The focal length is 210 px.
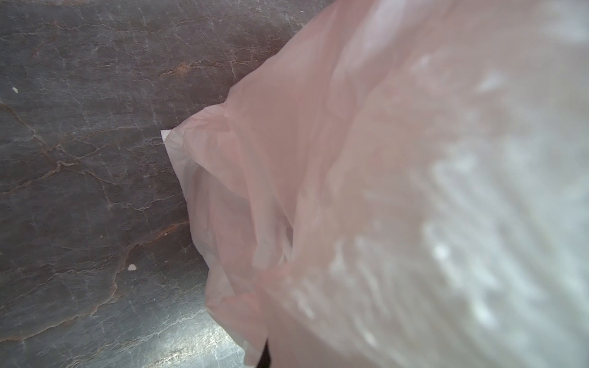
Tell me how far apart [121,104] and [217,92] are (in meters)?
0.103

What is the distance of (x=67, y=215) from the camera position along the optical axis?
18.5cm

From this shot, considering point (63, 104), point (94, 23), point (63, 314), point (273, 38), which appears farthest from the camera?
point (273, 38)

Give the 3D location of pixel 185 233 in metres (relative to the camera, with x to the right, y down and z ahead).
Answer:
(-0.114, 0.051, 0.221)

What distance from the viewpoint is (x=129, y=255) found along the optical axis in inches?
7.80

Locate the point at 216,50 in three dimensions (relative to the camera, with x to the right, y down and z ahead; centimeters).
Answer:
(-10.2, -16.6, 27.8)

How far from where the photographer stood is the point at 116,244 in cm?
19.5

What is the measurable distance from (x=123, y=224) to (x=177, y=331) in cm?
11.1

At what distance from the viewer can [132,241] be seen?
0.201 meters

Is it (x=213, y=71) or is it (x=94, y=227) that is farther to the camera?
(x=213, y=71)

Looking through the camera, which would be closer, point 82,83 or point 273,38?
point 82,83

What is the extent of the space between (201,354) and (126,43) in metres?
0.324

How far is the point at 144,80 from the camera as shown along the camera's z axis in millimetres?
233

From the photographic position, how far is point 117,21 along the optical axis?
0.766 feet

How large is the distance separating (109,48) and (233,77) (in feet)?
0.436

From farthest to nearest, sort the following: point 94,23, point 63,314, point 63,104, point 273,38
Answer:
point 273,38, point 94,23, point 63,104, point 63,314

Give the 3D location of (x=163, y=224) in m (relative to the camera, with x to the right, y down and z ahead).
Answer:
(-0.134, 0.041, 0.214)

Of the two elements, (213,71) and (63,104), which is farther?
(213,71)

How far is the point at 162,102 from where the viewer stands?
237mm

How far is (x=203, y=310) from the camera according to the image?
21.4cm

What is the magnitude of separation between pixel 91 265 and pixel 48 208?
59mm

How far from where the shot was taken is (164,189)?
221 millimetres

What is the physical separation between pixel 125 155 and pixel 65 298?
0.412ft
